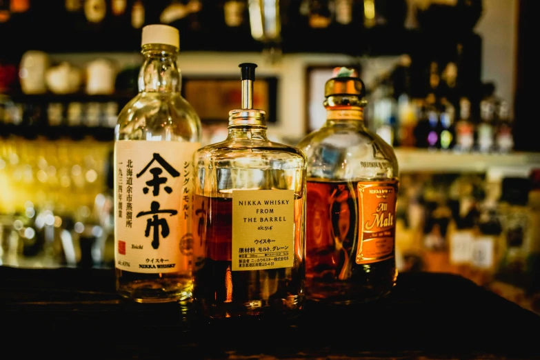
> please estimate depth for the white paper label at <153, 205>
It's about 20.1in away.
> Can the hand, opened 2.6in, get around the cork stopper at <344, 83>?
Yep.
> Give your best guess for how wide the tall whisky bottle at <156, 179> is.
Best guess: 2.9in.
